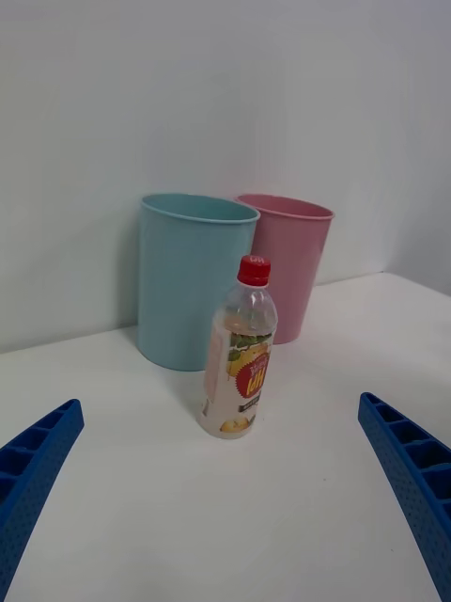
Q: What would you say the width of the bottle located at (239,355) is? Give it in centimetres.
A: 6.6 centimetres.
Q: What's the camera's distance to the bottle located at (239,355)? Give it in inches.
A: 14.9 inches.
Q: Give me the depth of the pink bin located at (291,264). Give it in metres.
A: 0.567 metres.
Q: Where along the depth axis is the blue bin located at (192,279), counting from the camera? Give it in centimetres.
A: 46.6 centimetres.
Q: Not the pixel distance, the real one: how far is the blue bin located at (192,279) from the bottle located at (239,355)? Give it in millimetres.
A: 133 millimetres.
